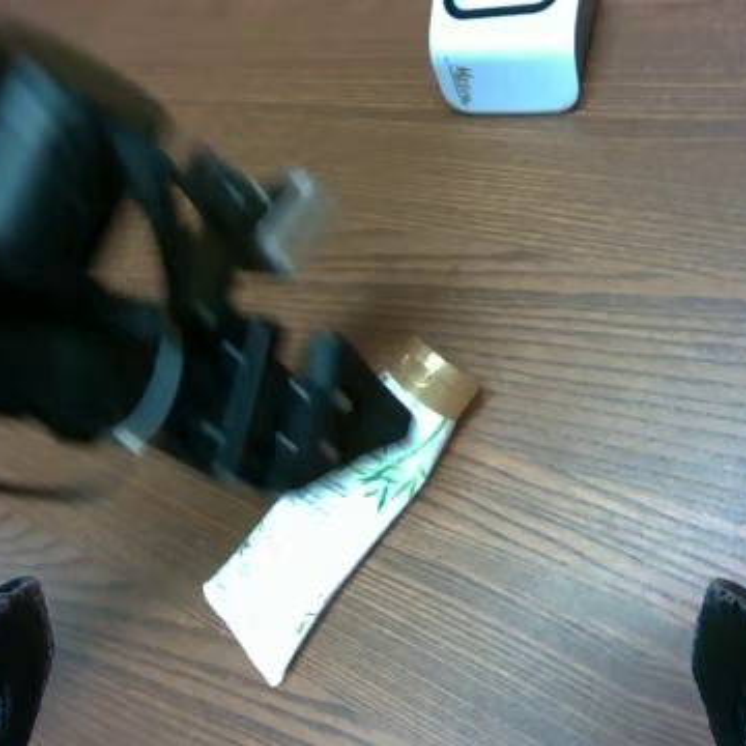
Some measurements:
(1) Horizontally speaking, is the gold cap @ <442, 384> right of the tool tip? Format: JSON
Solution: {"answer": true}
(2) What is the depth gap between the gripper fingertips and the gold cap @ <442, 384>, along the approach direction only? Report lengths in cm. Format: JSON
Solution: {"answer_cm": 26.0}
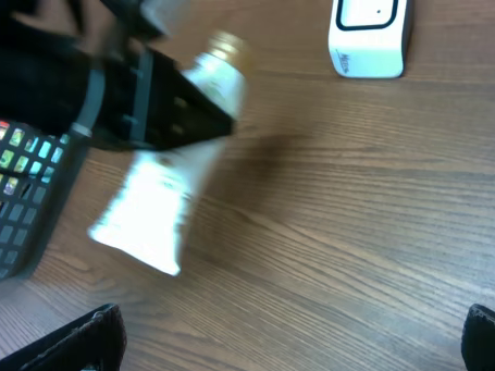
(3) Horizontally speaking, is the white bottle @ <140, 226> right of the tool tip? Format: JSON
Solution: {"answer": false}
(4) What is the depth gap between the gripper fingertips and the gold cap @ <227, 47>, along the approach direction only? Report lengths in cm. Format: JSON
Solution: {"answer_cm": 28.0}
